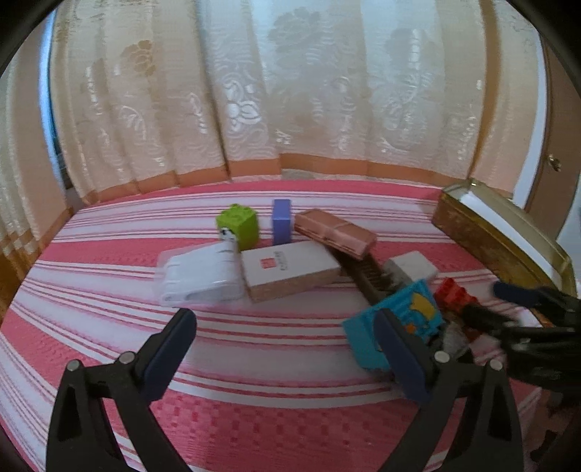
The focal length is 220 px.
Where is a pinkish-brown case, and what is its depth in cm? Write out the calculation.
Pixel: (319, 225)
Endpoints: (296, 214), (370, 248)
Span in pixels = sqrt((370 - 296)**2 + (248 - 214)**2) = 81 px
Real span ~ 7.4 cm
Distance = focal length * real span / span in pixels = 220 * 7.4 / 81 = 20.1 cm
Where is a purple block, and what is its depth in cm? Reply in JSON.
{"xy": [281, 207], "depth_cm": 22.7}
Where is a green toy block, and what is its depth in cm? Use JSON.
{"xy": [239, 218], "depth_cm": 21.1}
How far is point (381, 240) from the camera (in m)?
0.246
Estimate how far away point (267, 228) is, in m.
0.264
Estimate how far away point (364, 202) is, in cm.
31.3
